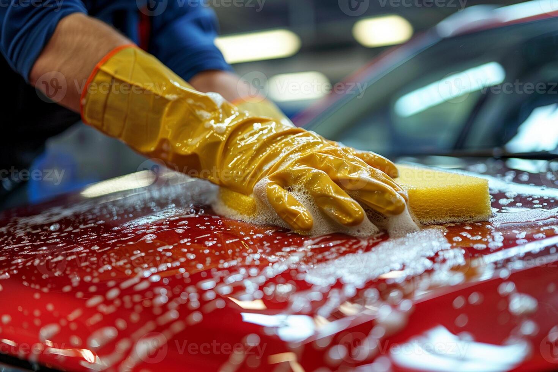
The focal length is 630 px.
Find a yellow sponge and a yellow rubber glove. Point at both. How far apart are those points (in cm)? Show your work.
Yellow sponge: at (422, 196), depth ≈ 47.6 cm
Yellow rubber glove: at (233, 142), depth ≈ 57.7 cm
Difference in the image plane ≈ 15.8 cm
Depth difference = 57.7 − 47.6 = 10.1 cm
Total distance = √(difference in the image plane² + depth difference²) = √(15.8² + 10.1²) = 18.8 cm
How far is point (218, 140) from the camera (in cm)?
57.5
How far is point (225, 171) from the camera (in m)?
0.56
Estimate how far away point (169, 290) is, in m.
0.39
